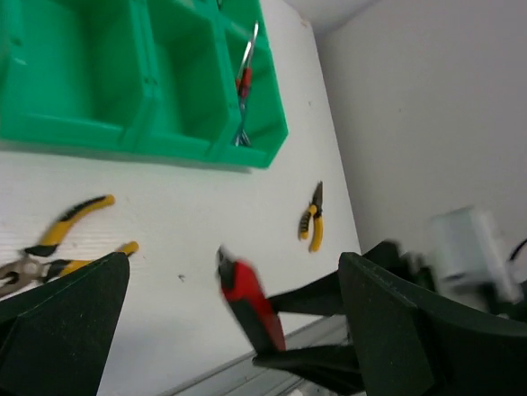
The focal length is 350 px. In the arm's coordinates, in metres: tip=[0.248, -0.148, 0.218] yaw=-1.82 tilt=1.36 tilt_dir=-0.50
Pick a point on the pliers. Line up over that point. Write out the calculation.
Pliers: pixel (26, 270)
Going straight down, the gripper lands at: (30, 305)
Offset right in the picture ≈ -0.010 m
Offset up in the picture ≈ 0.027 m
Picture right, in the arm's axes = (cos(yaw), sin(yaw)) = (cos(-1.82), sin(-1.82)) = (-0.247, -0.969)
Picture up, in the arm's axes = (-sin(yaw), cos(yaw)) = (0.969, -0.247)
Move = offset right * picture right + offset up * picture up = -0.010 * (-0.247, -0.969) + 0.027 * (0.969, -0.247) = (0.029, 0.003) m
Target = tip + move = (0.248, -0.148) + (0.029, 0.003) = (0.277, -0.145) m
Length of the move = sqrt(0.029^2 + 0.003^2) = 0.029 m
Lined up before moving (within 0.02 m)? 0.029 >= 0.02, so no
